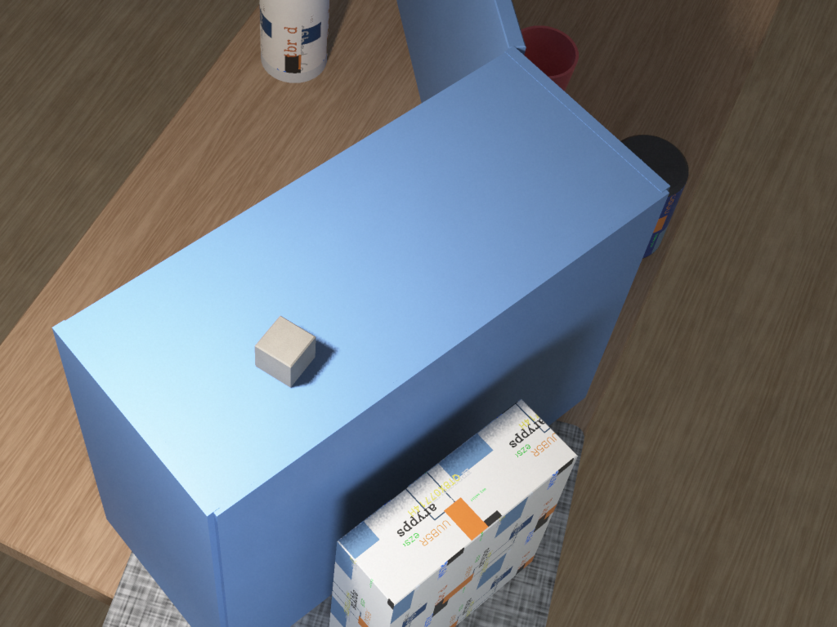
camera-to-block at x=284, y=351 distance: 830 mm
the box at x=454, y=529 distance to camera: 918 mm
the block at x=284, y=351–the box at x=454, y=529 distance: 186 mm
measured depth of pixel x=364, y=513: 1003 mm
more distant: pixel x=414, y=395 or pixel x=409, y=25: pixel x=409, y=25
